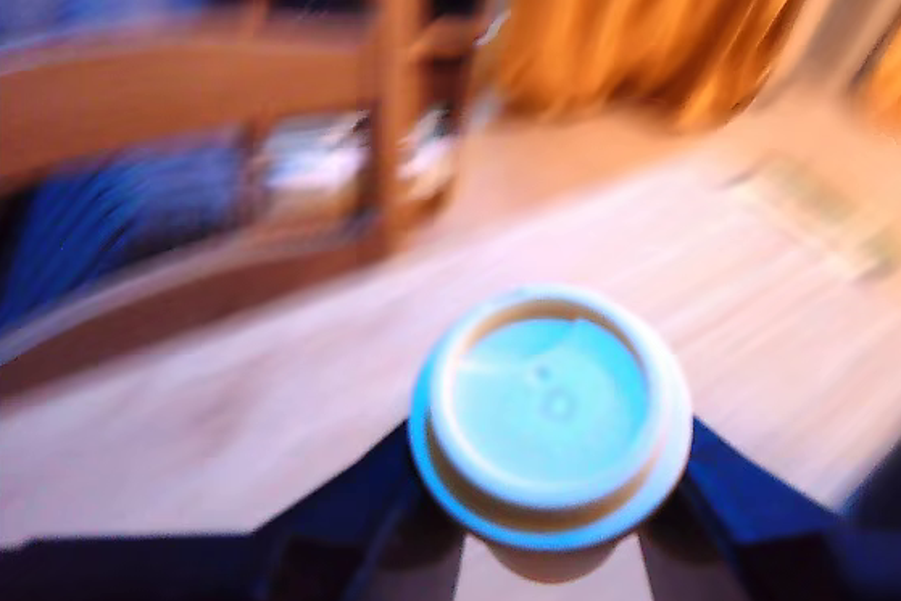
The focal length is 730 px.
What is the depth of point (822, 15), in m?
2.277
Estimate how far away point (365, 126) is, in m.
0.461
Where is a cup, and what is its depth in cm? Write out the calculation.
Pixel: (552, 419)
Edges: (453, 518), (645, 326)
Size in pixels = √((645 - 453)² + (518 - 326)²) = 272 px
Real size ≈ 3.4 cm
Distance = focal length × real size / size in pixels = 730 × 3.4 / 272 = 9.1 cm
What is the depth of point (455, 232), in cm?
145.1
